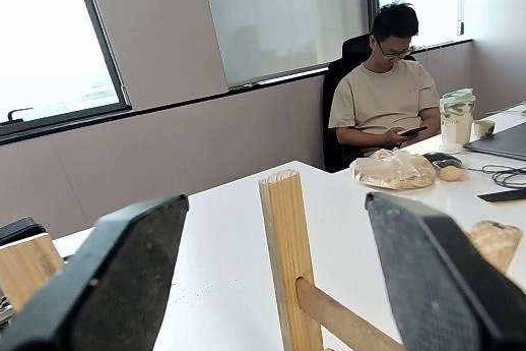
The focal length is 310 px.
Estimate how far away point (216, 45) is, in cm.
149.5
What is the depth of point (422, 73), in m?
1.386
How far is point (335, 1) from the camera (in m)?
1.794
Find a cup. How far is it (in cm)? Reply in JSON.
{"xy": [457, 115], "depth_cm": 83.6}
